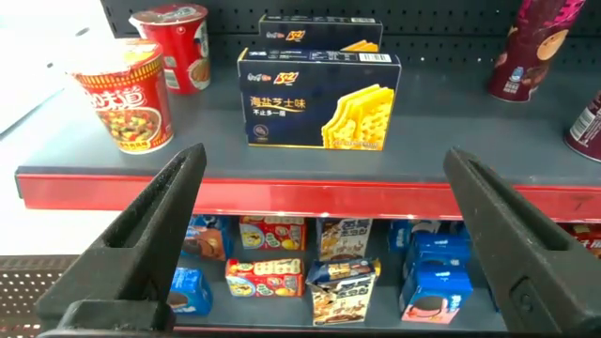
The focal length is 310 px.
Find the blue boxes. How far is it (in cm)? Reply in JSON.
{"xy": [319, 99], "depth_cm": 30.7}
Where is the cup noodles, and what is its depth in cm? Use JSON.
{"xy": [122, 95], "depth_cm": 28.9}
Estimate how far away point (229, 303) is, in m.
0.613
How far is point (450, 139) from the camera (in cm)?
37.2
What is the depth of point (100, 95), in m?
0.285
